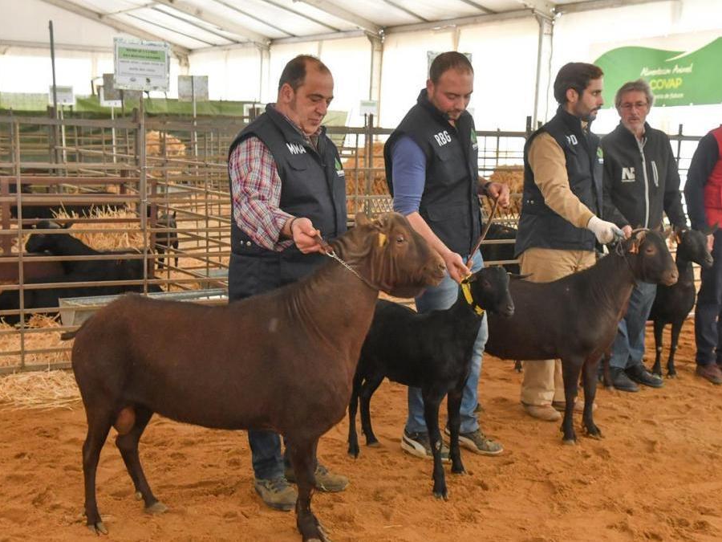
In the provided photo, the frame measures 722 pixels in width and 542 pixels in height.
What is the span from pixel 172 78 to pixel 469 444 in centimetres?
3422

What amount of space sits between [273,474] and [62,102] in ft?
35.2

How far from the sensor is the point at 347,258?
3.28 metres

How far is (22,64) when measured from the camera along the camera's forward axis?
99.5 feet

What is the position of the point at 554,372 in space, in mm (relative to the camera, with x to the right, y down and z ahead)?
(1368, 719, 5700)

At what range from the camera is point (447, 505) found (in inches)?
154

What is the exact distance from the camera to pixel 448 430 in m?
4.71

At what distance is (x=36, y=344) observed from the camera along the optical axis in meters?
6.73

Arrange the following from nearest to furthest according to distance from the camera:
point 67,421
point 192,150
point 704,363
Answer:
point 67,421 → point 704,363 → point 192,150

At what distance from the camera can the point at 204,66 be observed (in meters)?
35.0

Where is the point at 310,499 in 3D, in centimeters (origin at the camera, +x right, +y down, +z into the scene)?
(-21, 98, 348)

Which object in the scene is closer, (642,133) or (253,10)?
(642,133)

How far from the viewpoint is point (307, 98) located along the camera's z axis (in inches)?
137

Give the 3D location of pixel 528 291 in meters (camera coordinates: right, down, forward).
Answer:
(1.05, 0.13, 5.09)

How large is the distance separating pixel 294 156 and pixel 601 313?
2393 mm

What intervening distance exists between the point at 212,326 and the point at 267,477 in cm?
93

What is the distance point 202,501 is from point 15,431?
167 cm

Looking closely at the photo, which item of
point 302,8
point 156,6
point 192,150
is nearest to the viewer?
point 192,150

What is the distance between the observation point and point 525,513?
3.86 meters

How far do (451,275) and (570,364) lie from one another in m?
1.59

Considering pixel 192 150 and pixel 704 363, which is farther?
pixel 192 150

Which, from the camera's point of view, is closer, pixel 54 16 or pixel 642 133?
pixel 642 133

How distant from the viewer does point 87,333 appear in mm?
3383
